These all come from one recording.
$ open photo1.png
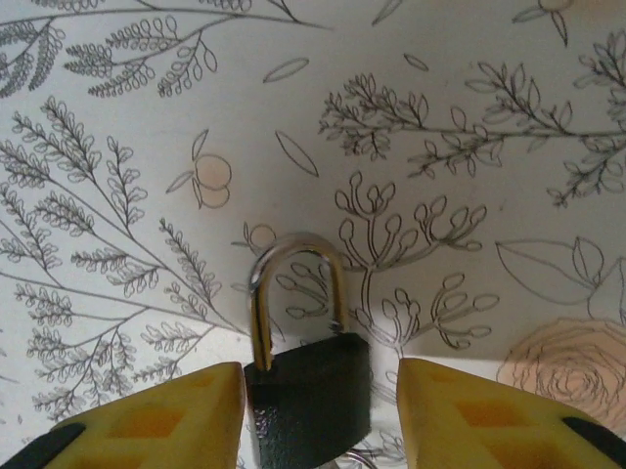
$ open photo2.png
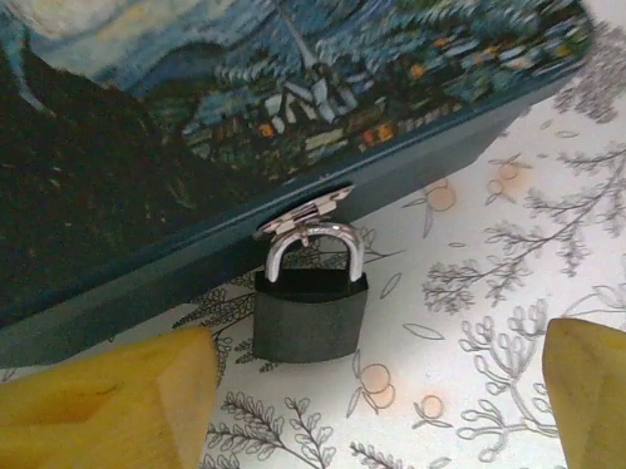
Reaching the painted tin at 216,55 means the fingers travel 3.4 cm left, 4.9 cm up and 3.2 cm forward.
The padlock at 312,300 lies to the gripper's left.
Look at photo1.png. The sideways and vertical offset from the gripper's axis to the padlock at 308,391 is 0.3 cm left and 0.0 cm down.
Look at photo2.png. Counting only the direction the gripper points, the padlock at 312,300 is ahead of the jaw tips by 3.4 cm.
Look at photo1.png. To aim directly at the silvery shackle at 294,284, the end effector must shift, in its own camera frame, up.
